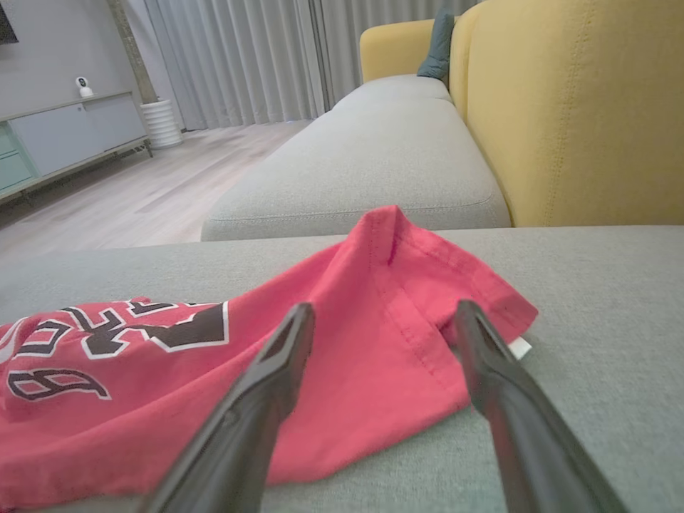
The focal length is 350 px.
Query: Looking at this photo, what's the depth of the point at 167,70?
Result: The point at 167,70 sits about 3819 millimeters away.
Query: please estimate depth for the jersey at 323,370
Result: 210 millimeters.
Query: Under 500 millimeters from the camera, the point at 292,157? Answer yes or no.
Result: no
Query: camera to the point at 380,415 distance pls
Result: Looks like 185 millimeters.
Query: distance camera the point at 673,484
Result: Its depth is about 132 millimeters.
